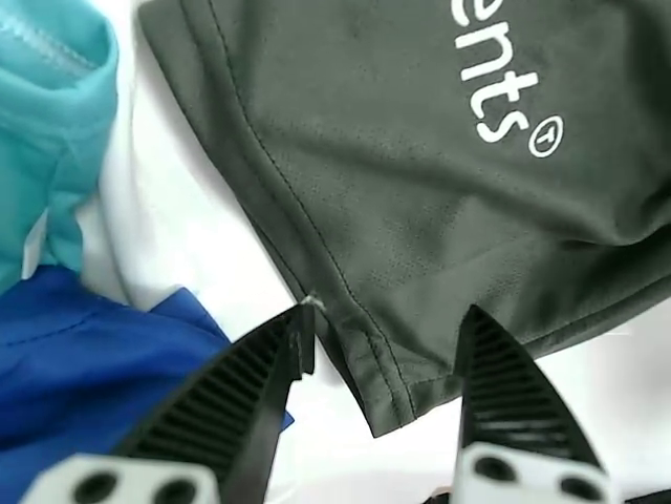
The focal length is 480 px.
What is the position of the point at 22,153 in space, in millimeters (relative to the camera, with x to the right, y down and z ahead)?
(-71, -22, 113)

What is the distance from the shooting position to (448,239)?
0.508 feet

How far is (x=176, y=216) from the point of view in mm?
147

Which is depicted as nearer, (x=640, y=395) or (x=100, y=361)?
(x=100, y=361)

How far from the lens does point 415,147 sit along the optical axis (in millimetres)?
133

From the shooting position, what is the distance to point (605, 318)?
17.2cm

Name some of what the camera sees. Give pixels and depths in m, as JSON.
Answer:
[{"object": "blue shirt", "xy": [85, 369], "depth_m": 0.134}, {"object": "teal shirt", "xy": [53, 105], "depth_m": 0.096}]

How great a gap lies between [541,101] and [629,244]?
63mm

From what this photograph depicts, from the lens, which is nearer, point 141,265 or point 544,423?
point 544,423

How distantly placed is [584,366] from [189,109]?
0.183 meters

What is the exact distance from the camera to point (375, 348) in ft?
0.558

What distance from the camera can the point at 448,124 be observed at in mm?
133

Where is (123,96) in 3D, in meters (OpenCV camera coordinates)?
(-0.052, -0.038, 0.123)

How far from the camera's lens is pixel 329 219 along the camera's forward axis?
14.3 centimetres

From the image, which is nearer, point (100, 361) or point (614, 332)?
point (100, 361)

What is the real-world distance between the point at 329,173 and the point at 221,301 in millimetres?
62

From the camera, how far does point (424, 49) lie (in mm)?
125

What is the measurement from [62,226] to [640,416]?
253 millimetres
